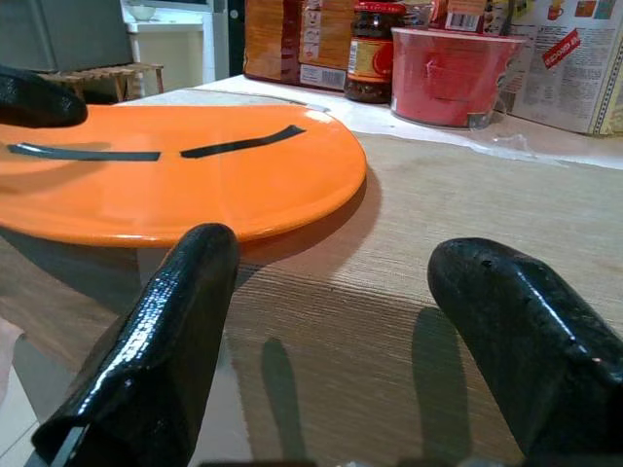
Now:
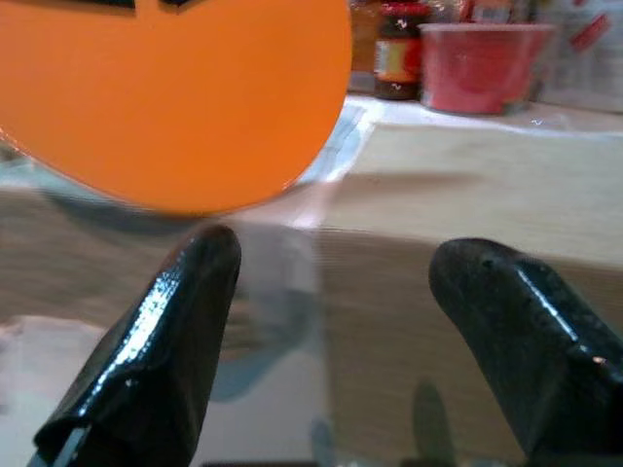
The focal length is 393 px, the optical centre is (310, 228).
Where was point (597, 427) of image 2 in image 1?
on the gripper
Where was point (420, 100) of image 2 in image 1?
[390, 105]
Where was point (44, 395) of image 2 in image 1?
out of view
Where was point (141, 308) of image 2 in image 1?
on the gripper
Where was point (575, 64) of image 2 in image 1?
[545, 80]
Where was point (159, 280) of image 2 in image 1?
on the gripper
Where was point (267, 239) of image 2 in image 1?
hidden
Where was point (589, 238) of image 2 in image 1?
hidden
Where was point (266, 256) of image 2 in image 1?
hidden
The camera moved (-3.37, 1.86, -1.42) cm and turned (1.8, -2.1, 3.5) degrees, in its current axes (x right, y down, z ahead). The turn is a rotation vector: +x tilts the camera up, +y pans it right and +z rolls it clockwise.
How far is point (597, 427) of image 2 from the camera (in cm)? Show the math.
Match in image 1: it moves with the camera, so can't triangulate
Estimated depth ≈ 5.5 cm
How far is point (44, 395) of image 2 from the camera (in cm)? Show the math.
Match in image 1: out of view, so can't triangulate
Estimated depth ≈ 23.7 cm
